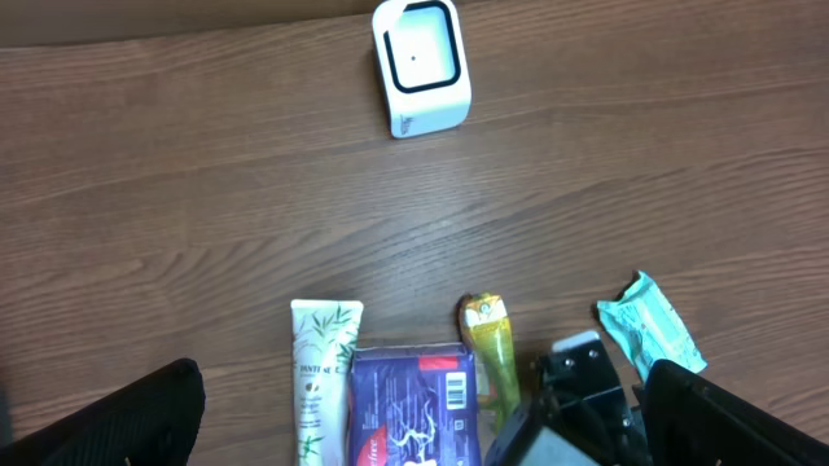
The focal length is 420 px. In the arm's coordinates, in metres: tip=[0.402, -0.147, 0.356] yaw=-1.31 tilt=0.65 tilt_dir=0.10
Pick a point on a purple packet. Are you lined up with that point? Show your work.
Purple packet: at (412, 381)
Spot straight below the gripper: (371, 327)
Error right in the image ≈ 0.037 m
Error up in the image ≈ -0.047 m
Image right, in the arm's axes = (cos(yaw), sin(yaw)) = (cos(-1.31), sin(-1.31)) = (0.258, -0.966)
Image up, in the arm's axes = (-sin(yaw), cos(yaw)) = (0.966, 0.258)
Move = error right × image right + error up × image up = 0.037 × (0.258, -0.966) + (-0.047) × (0.966, 0.258) = (-0.036, -0.048) m
New position = tip + move = (0.402, -0.147) + (-0.036, -0.048) = (0.366, -0.195) m
Distance to move = √((-0.036)² + (-0.048)²) = 0.060 m
Lined up (within 0.02 m)? 0.060 ≥ 0.02, so no
